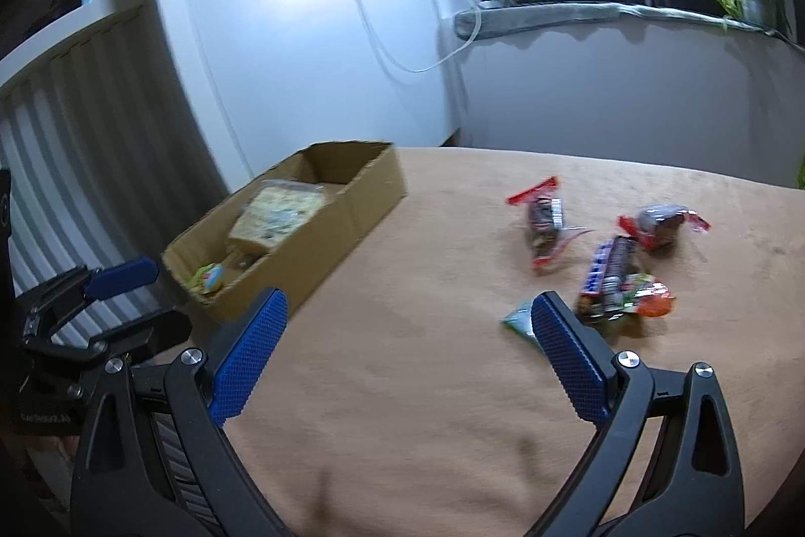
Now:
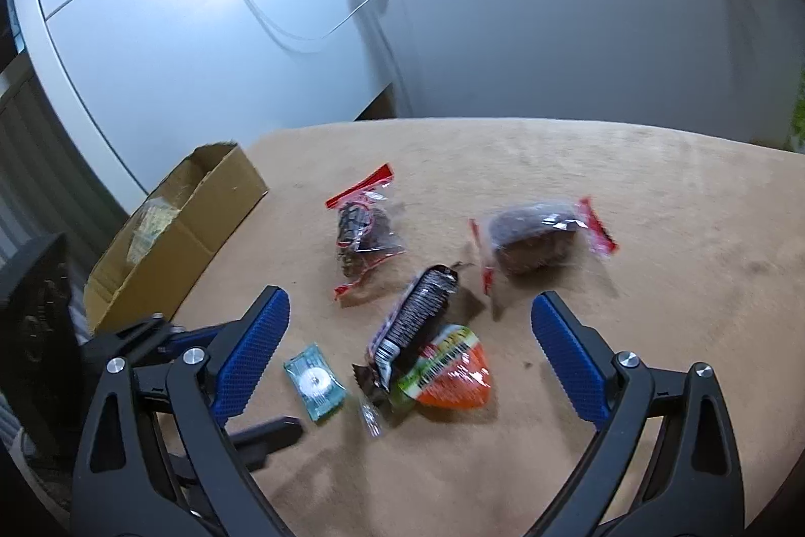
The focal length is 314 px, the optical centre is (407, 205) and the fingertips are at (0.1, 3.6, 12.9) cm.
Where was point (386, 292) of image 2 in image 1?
[570, 264]
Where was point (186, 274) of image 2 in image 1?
[332, 256]
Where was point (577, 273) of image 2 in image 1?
[683, 249]
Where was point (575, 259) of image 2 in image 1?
[680, 242]
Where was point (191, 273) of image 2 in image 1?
[336, 255]
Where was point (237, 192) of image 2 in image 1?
[389, 187]
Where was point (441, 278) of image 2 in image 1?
[628, 241]
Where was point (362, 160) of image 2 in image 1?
[509, 177]
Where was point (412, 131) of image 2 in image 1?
[542, 160]
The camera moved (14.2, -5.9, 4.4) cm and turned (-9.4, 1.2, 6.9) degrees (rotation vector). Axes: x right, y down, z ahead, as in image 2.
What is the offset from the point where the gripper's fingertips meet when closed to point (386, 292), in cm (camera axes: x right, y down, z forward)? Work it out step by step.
In image 1: (570, 264)
Lens distortion: too large to triangulate
Depth by eye ≈ 18.5 cm
Right of the camera = (x - centre x) * depth / focal length = (386 - 407) * 18.5 / 314 = -1.2 cm
Down from the camera = (y - centre y) * depth / focal length = (292 - 205) * 18.5 / 314 = 5.1 cm
From the fingertips = (right, down, depth) - fingertips = (-1.2, 5.1, 18.5) - (0.1, 3.6, 12.9) = (-1.3, 1.5, 5.6) cm
Would closing now pinch that exact spot? no
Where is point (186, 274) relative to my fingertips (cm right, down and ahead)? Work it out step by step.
In image 1: (332, 256)
Lens distortion: too large to triangulate
Depth by eye ≈ 24.0 cm
Right of the camera ≈ -21.0 cm
Down from the camera ≈ 6.6 cm
From the fingertips = (right, down, depth) - fingertips = (-21.0, 6.6, 24.0) - (0.1, 3.6, 12.9) = (-21.1, 3.0, 11.1) cm
Would closing now pinch that exact spot? no
